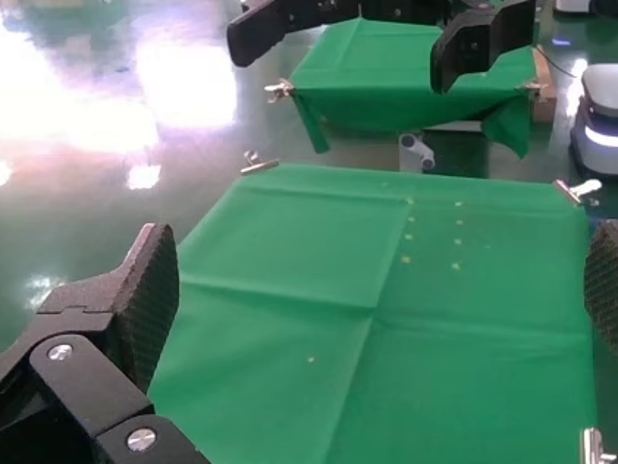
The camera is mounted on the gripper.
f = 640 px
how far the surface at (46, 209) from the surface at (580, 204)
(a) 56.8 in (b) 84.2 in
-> (b) 84.2 in
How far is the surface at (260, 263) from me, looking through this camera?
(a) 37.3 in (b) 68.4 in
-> (a) 37.3 in
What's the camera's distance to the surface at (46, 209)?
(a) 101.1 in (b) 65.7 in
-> (a) 101.1 in
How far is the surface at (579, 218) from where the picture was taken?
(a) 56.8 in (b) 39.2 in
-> (b) 39.2 in
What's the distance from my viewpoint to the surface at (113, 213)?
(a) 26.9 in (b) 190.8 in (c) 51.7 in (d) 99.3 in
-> (d) 99.3 in
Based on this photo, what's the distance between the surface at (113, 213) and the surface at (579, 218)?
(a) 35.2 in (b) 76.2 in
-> (b) 76.2 in
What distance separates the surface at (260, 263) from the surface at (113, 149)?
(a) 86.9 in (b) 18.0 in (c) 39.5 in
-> (a) 86.9 in
